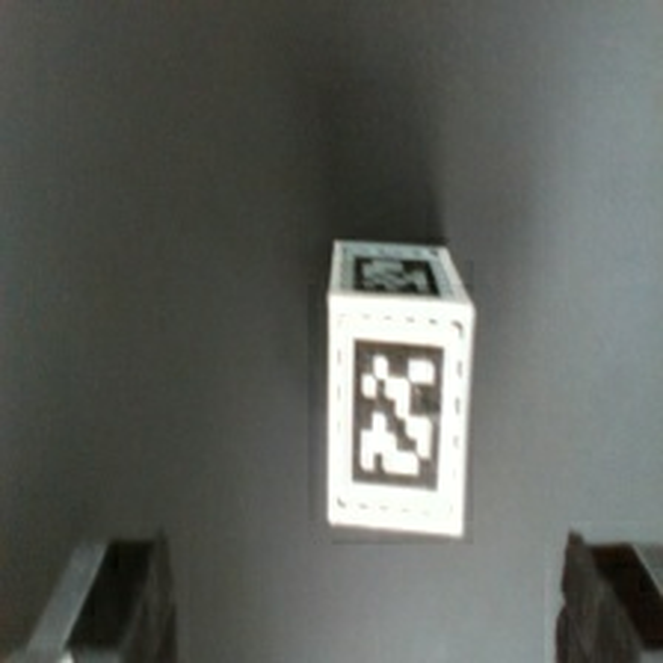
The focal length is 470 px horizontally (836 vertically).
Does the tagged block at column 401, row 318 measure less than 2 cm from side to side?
Nope.
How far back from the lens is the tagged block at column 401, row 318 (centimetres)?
10 cm.
